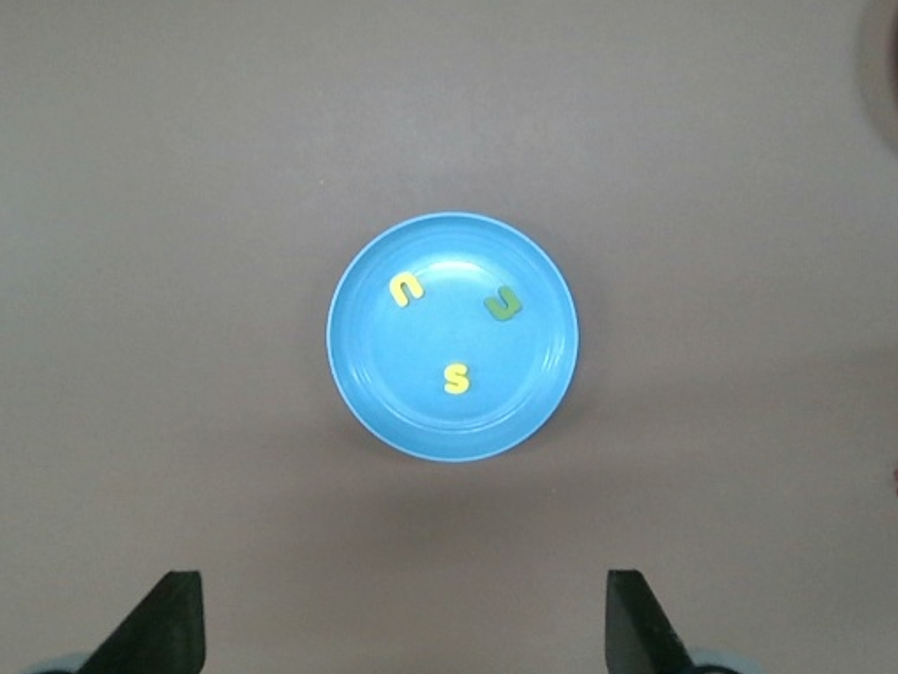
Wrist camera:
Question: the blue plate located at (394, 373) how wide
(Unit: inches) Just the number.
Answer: 7.7

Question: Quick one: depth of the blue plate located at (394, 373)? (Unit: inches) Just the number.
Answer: 22.0

